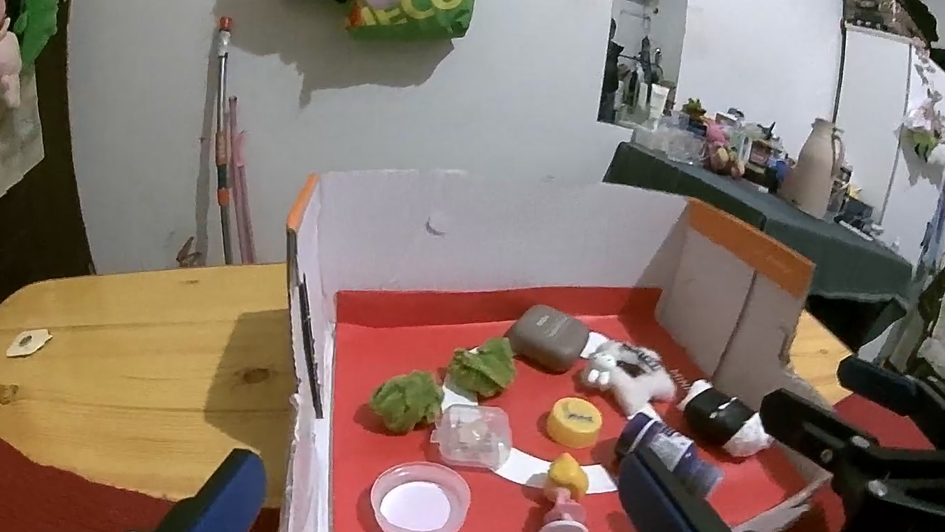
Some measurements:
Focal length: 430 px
[request] Given the torn red-lined cardboard tray and the yellow cap located at (573, 426), return the one farther from the camera.
[reply] torn red-lined cardboard tray
[request] Can I get the width of the fuzzy green pom-pom located at (406, 400) (millimeters)?
[reply] 32
[request] Please tell me the depth of the fuzzy green pom-pom located at (406, 400) as seen from the camera. Measure in millimeters.
[reply] 191
